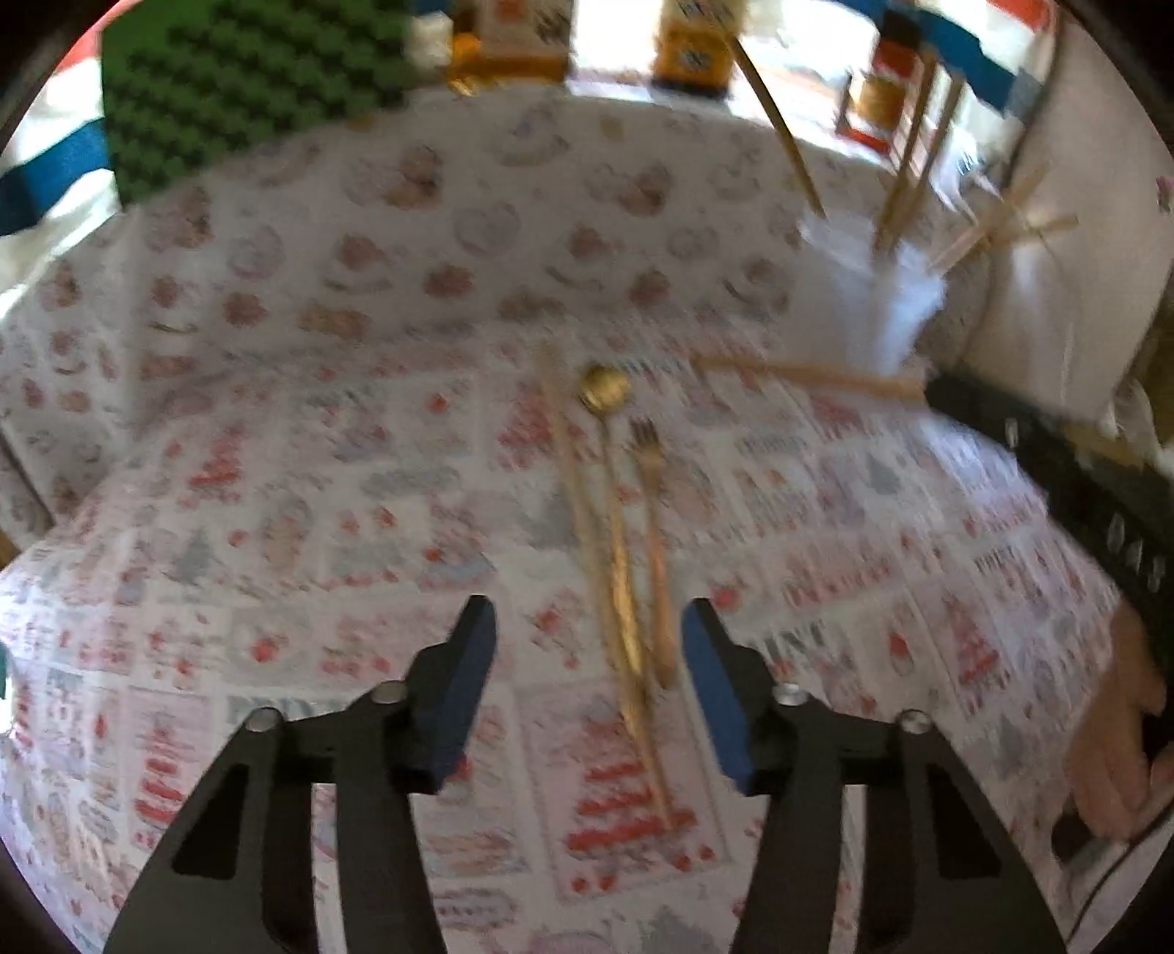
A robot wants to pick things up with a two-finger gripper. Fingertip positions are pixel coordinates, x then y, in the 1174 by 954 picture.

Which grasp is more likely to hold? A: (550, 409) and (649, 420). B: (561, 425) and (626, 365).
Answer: B

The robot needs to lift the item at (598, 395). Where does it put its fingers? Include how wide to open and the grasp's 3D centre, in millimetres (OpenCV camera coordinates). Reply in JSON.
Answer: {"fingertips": [[555, 388], [649, 401]], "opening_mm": 47, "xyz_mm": [9, -48, 223]}

